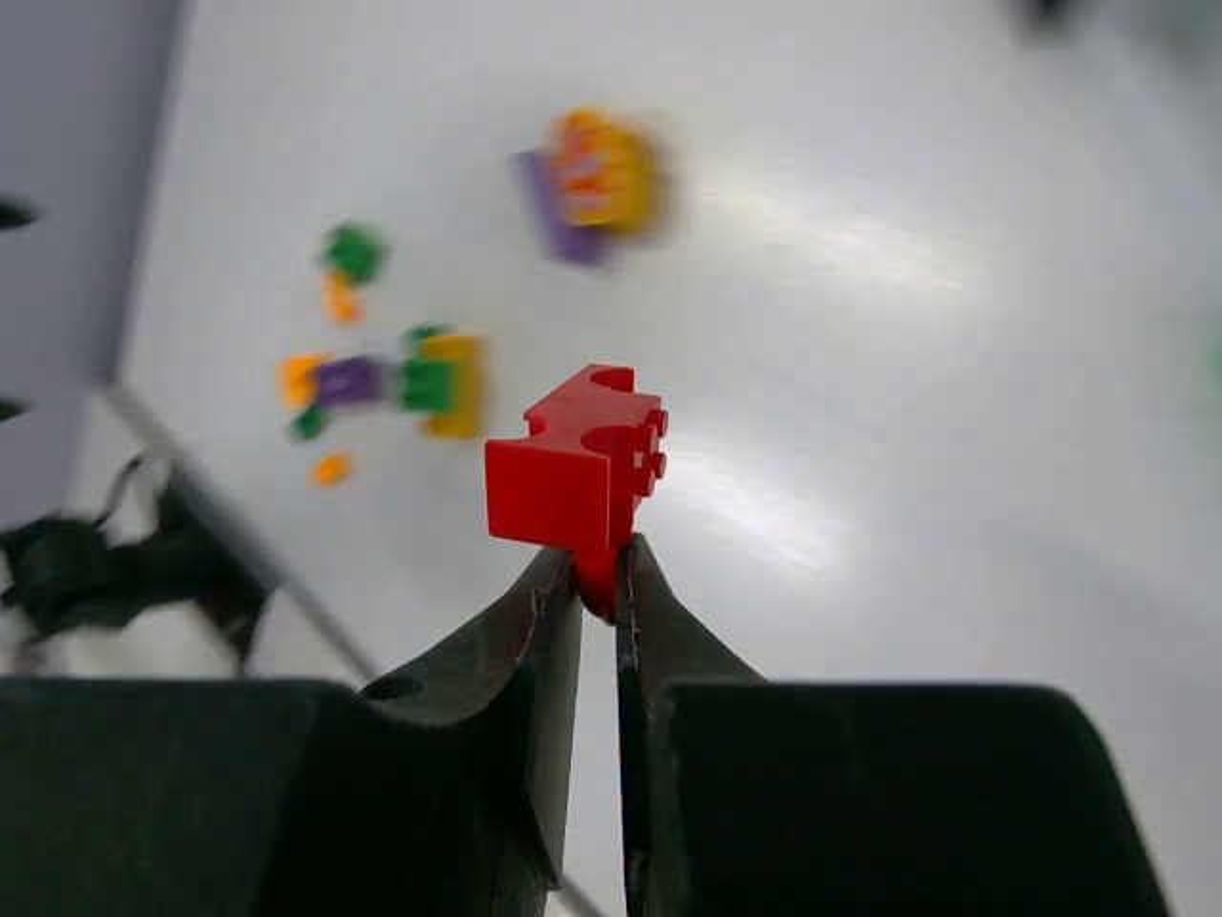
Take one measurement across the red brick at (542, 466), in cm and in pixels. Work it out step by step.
True span ≈ 2.9 cm
Endpoints: (485, 446), (638, 500)
Span in the image = √((638 - 485)² + (500 - 446)²) = 162 px
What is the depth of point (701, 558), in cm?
37.9
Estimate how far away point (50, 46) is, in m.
0.646
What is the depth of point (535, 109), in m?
0.435
